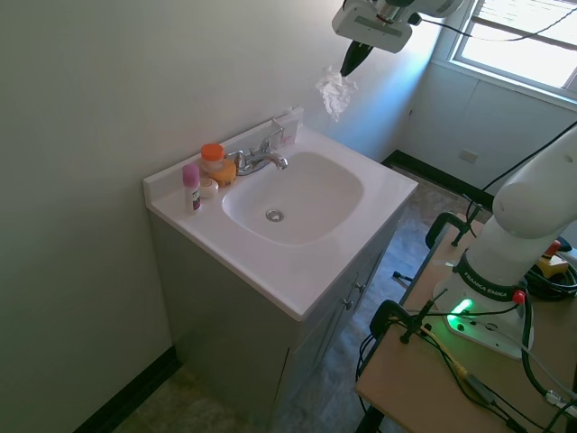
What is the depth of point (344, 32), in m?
0.78
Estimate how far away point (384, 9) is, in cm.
74.2
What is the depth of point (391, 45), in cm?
84.6
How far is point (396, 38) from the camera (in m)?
0.83
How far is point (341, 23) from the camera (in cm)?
76.0
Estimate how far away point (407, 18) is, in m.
0.78
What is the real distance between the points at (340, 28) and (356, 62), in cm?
11.8
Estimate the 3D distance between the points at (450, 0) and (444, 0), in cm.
1.4
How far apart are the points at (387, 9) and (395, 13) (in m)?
0.02
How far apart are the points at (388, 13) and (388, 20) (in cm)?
2.5
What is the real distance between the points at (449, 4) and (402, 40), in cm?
18.6
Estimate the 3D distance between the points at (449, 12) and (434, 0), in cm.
6.8
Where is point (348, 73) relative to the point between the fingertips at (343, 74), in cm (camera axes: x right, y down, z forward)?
1.2, 0.3, -1.2
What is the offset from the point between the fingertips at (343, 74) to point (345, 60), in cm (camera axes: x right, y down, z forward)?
0.2, -2.1, -3.0
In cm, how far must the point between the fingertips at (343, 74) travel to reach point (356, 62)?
4.6
